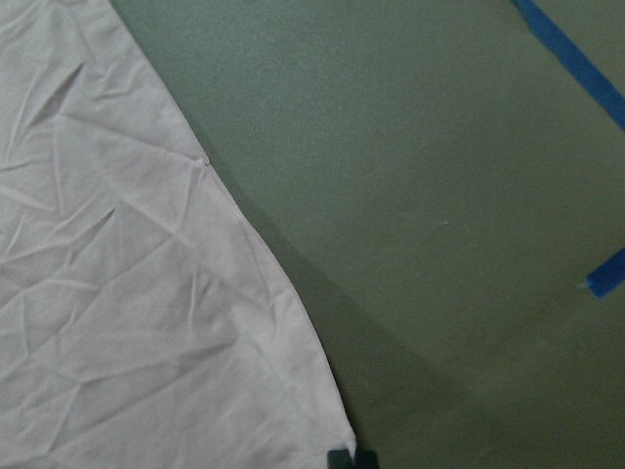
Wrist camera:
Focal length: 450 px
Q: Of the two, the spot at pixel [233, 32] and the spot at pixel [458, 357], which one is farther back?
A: The spot at pixel [233, 32]
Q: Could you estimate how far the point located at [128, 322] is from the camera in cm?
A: 20.0 centimeters
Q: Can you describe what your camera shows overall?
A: A pale, pinkish-white piece of fabric fills much of the left side, covered in creases and lying on a dull green surface. Two strips of blue, tape-like material are visible on the right. A small dark shape shows at the bottom edge.
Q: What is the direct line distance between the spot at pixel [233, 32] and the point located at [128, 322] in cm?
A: 14.3 centimeters
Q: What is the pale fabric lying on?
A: The pale fabric is lying on a dull green surface.
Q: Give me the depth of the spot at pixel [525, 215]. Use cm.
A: 19.1 centimeters
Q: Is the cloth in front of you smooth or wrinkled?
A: Wrinkled
